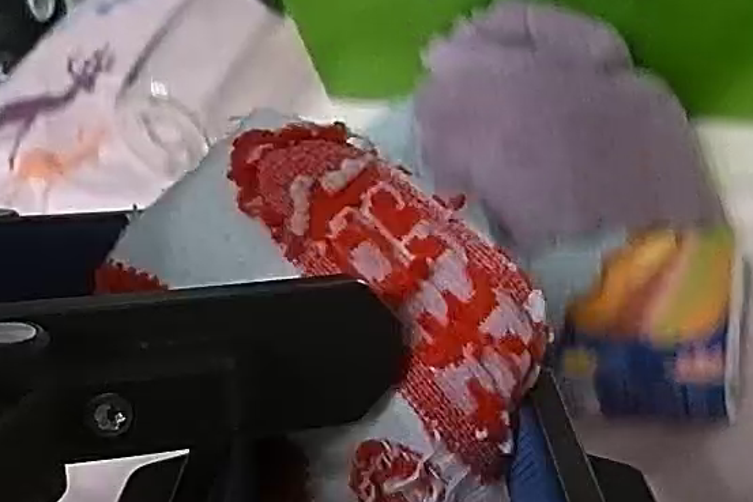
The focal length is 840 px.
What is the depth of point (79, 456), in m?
0.08
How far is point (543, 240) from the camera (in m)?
0.23
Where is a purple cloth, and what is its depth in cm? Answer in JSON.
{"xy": [538, 120], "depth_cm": 25.0}
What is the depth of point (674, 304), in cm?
20.5
